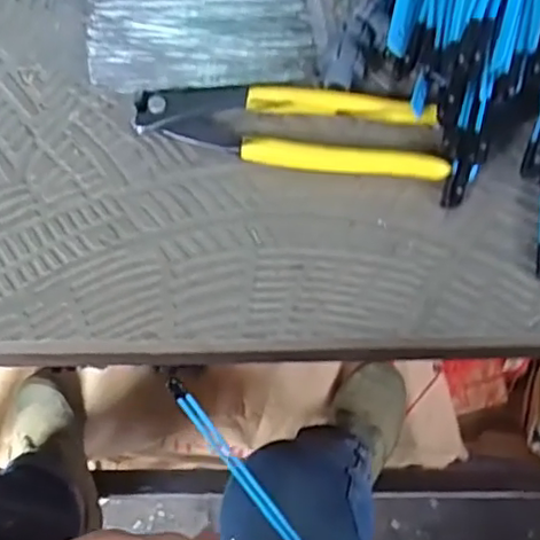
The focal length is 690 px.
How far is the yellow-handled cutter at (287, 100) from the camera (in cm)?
37.0
